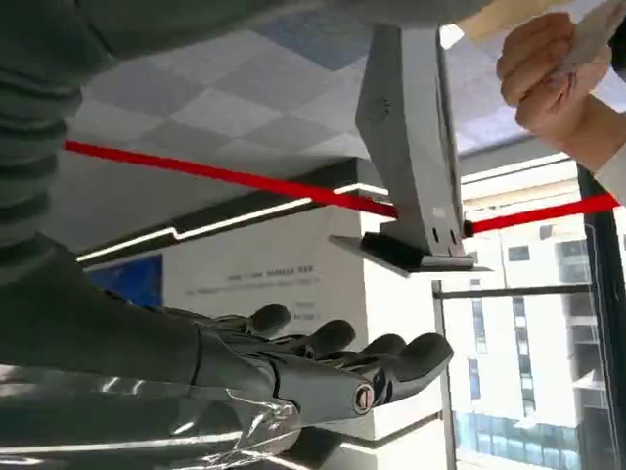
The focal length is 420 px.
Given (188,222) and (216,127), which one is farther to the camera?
(188,222)

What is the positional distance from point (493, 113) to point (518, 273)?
1.41 meters

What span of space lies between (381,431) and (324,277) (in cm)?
123.3

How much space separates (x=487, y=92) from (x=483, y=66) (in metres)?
0.32

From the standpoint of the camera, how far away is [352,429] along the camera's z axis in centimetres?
304.9

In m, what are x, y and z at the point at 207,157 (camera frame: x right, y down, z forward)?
(-0.795, -0.592, 3.264)

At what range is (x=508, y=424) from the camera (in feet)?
10.78

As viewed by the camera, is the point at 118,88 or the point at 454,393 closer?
the point at 118,88

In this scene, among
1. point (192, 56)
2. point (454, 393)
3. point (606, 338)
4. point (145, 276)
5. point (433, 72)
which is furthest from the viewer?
point (145, 276)

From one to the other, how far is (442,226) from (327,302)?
2.28 m

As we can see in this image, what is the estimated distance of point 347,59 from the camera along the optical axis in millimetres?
1952

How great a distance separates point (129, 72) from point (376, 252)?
1.59 meters

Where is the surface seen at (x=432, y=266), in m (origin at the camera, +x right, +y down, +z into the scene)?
(0.323, 0.085, 1.123)

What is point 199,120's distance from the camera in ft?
8.59

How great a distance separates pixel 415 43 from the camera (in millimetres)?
1334

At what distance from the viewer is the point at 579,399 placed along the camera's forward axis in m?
2.98

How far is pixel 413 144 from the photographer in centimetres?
124.0

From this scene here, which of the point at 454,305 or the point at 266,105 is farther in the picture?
the point at 454,305

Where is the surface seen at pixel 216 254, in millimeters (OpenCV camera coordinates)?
(-969, 193, 4341)

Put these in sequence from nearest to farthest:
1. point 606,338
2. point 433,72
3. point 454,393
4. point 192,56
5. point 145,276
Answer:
1. point 433,72
2. point 192,56
3. point 606,338
4. point 454,393
5. point 145,276

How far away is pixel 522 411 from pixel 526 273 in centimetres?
108.8

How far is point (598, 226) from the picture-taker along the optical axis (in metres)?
2.77

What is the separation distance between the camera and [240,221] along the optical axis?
13.892 ft
